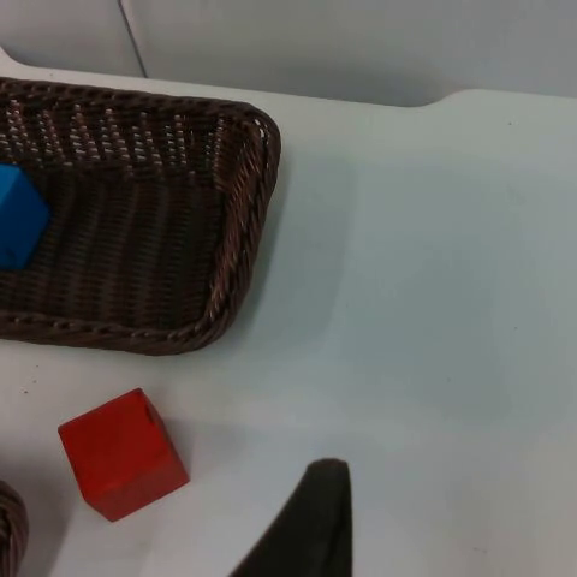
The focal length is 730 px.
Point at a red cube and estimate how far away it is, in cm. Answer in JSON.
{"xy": [124, 452], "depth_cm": 40.6}
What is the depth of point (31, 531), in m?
0.431
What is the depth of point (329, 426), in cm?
46.4
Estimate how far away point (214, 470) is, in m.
0.450
